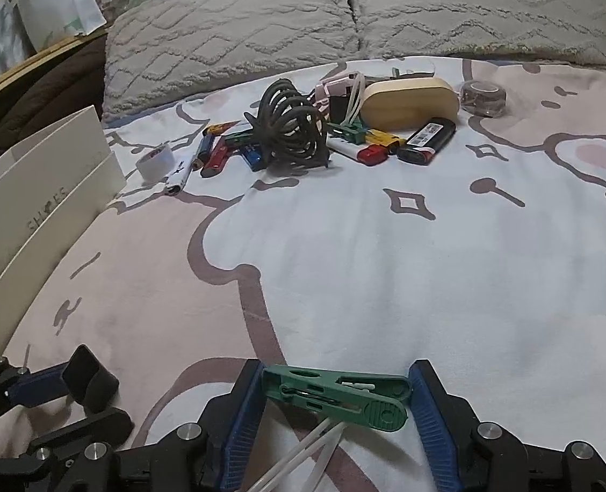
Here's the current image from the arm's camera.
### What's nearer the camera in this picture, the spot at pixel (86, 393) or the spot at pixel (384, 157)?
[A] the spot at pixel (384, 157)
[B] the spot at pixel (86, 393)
B

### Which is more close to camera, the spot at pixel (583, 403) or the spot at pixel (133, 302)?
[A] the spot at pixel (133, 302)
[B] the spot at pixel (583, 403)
B

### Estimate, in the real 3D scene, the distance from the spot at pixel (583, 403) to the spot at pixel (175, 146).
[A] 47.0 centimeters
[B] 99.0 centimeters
A

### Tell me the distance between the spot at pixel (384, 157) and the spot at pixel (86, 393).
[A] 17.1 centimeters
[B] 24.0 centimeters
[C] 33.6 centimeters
B

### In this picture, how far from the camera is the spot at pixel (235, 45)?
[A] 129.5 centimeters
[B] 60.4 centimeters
B

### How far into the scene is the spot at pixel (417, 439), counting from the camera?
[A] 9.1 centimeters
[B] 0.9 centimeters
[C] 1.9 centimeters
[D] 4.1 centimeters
A

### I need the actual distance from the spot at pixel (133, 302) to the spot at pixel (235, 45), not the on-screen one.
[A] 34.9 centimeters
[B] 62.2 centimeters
B

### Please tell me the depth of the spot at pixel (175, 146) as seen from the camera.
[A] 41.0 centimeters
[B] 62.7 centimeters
A

